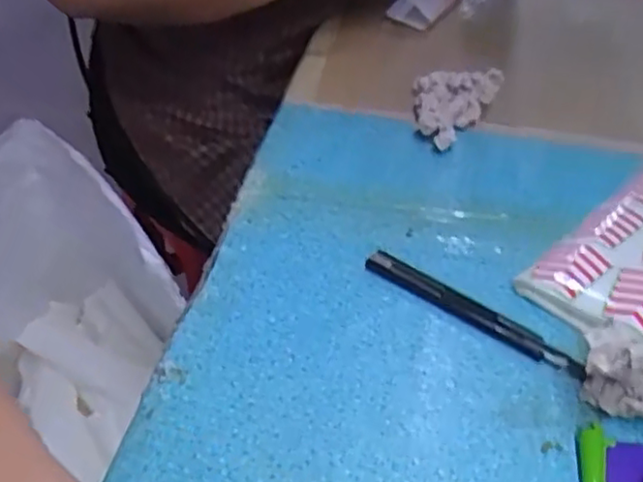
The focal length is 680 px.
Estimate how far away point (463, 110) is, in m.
0.529
